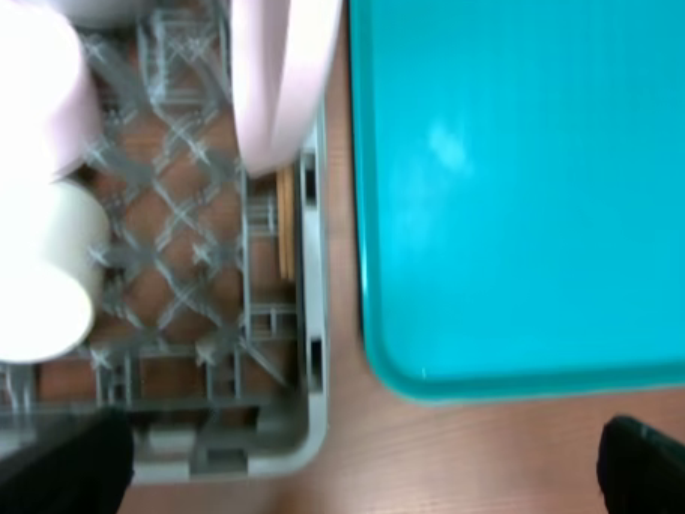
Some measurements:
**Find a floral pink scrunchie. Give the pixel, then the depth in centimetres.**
not in frame

**Quick sanity check: the teal tray at (x=449, y=140) more than 60 centimetres out from the camera? (Y/N)**
N

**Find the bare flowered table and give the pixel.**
no bare flowered table in view

